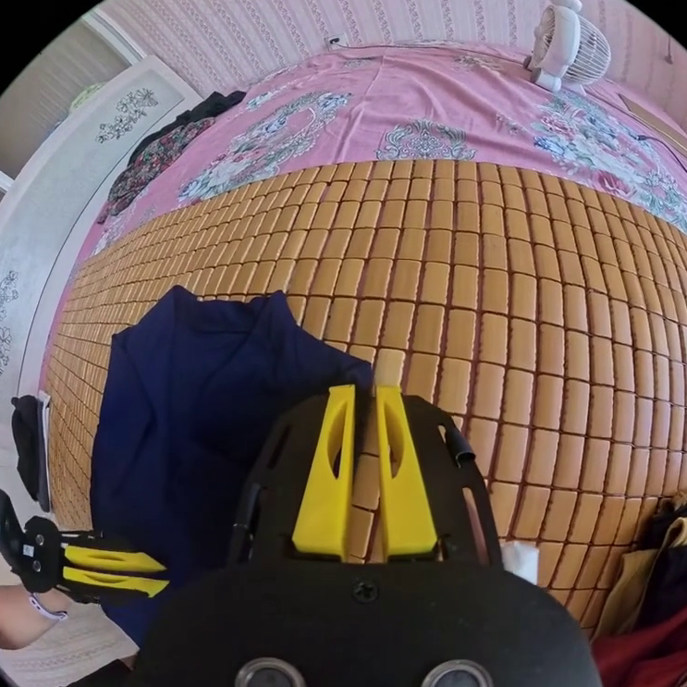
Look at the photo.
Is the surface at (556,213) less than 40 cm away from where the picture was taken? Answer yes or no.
Yes.
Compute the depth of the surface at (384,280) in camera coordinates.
21.0 cm.
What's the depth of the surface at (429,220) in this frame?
22.1 cm.
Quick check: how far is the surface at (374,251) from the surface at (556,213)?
18.7 cm.
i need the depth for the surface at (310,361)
20.0 cm.
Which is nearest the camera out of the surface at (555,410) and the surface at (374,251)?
The surface at (555,410).
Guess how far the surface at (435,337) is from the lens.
18.1 cm.
